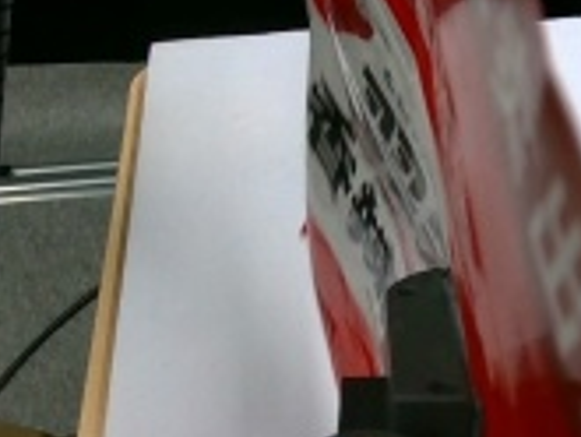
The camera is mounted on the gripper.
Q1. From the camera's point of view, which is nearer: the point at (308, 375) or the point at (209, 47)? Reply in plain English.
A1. The point at (308, 375) is nearer.

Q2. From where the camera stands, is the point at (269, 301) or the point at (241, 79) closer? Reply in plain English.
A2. It looks like the point at (269, 301) is nearer.

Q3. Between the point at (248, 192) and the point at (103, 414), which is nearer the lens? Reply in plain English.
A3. The point at (103, 414) is closest.

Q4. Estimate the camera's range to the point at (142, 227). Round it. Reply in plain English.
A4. The point at (142, 227) sits about 36 cm away.

